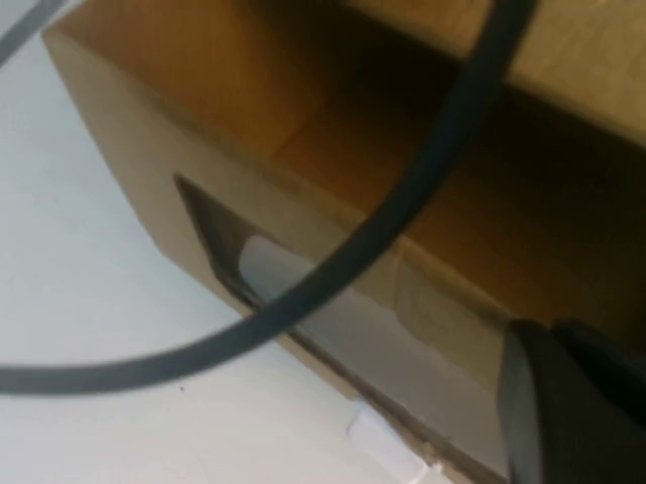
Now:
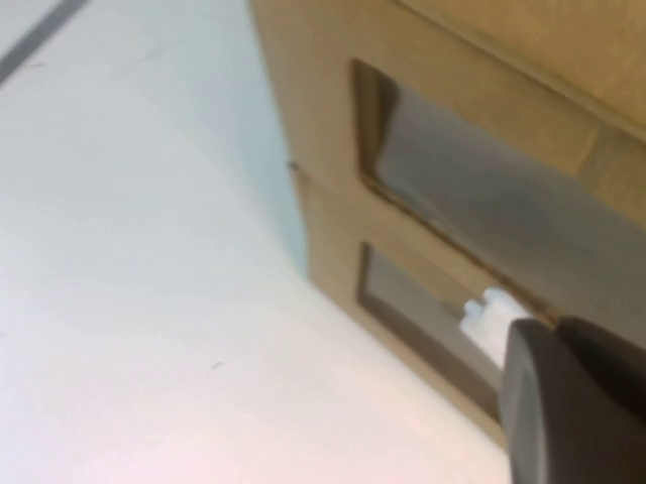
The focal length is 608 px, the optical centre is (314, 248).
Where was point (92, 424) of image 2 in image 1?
[52, 453]
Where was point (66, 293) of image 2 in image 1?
[17, 321]
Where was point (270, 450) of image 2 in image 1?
[241, 463]
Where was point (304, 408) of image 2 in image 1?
[273, 417]
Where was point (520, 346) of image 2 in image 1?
on the gripper
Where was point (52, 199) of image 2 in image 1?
out of view
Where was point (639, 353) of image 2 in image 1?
on the gripper
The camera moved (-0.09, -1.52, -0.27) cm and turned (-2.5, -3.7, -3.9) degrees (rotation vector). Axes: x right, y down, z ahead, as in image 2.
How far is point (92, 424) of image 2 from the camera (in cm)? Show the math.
Match in image 1: (52, 453)
Lens distortion: small
Without the rotation = (52, 453) rotated by (2.5, 3.7, 3.9) degrees = (89, 403)
Parallax in y = 403 − 424 = -21 px
Pixels from centre = 403 − 248 = 155 px
Depth = (focal length × move down − pixels from centre × move ahead) / parallax = (608 × (-1.52) − 155 × (-0.27)) / (-21) = (-924.16 − (-41.85)) / (-21) = -882.31 / (-21) = 42.0 cm
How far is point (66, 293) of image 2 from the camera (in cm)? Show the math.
Match in image 1: (17, 321)
Lens distortion: small
Without the rotation = (17, 321) rotated by (2.5, 3.7, 3.9) degrees = (62, 274)
Parallax in y = 274 − 293 = -19 px
Pixels from centre = 274 − 248 = 26 px
Depth = (focal length × move down − pixels from centre × move ahead) / parallax = (608 × (-1.52) − 26 × (-0.27)) / (-19) = (-924.16 − (-7.02)) / (-19) = -917.14 / (-19) = 48.3 cm
